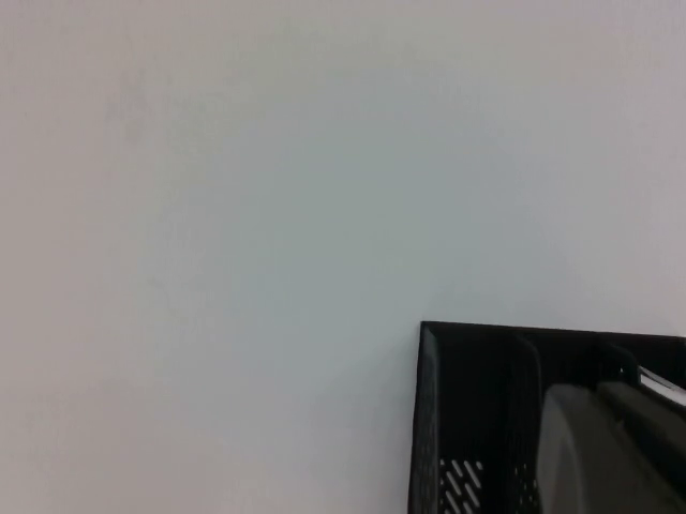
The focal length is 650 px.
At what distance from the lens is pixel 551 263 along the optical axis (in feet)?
1.995

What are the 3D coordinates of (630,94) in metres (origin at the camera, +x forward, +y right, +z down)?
(0.581, 0.260, -0.153)

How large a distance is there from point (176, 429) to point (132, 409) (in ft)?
0.150

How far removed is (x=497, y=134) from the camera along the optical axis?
0.587m

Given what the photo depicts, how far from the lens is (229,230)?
0.598 meters

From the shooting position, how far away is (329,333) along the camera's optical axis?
61.4 centimetres

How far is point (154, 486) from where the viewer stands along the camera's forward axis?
62.9 cm

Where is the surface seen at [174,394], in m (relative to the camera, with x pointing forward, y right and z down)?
(0.619, -0.157, 0.123)

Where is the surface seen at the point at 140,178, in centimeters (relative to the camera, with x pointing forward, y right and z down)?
(58.7, -17.9, -7.9)

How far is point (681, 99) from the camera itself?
0.582 metres

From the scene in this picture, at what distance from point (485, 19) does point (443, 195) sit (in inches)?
6.13

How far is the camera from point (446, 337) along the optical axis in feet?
1.945

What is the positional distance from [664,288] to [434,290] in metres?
0.214

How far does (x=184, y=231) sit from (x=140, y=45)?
16.6cm

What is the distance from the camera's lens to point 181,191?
590mm

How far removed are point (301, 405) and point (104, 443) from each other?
0.627ft

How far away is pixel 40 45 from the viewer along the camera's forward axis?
0.564 meters

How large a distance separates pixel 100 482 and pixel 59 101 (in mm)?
357
